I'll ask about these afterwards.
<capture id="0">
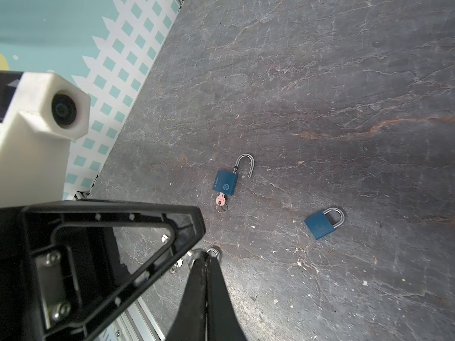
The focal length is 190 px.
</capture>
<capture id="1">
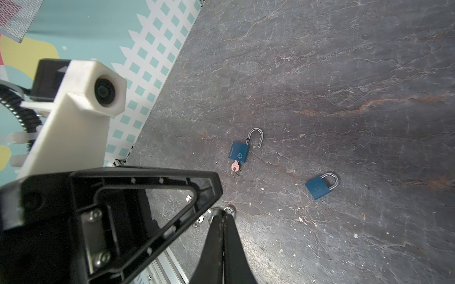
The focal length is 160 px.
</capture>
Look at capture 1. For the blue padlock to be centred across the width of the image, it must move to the left.
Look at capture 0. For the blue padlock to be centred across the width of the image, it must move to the left.
